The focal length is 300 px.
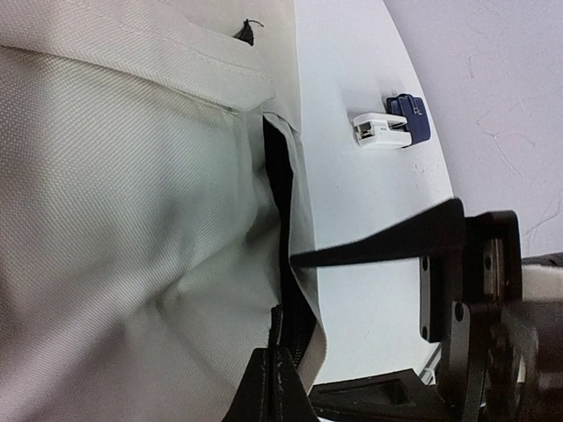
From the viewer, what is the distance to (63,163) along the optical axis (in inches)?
3.03

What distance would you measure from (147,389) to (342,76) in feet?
1.189

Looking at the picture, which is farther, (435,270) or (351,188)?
(351,188)

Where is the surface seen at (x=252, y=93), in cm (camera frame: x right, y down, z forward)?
(-1.1, -5.6, 14.2)

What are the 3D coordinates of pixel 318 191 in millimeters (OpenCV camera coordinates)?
(41, -14, 278)

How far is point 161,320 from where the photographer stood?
0.374 ft

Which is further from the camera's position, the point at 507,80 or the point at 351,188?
the point at 507,80

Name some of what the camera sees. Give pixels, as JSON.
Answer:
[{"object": "black strap", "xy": [247, 34]}]

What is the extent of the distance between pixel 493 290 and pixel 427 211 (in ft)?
0.148

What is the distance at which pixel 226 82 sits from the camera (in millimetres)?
124

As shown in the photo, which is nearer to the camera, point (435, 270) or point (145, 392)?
point (145, 392)

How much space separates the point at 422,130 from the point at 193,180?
0.420 meters

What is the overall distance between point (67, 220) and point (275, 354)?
7.8 centimetres

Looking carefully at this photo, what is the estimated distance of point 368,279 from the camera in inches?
12.15

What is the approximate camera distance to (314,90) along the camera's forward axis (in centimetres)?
29.9

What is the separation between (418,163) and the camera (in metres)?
0.435

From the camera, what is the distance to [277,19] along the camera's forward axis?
0.223 m

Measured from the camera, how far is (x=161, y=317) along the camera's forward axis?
114 mm
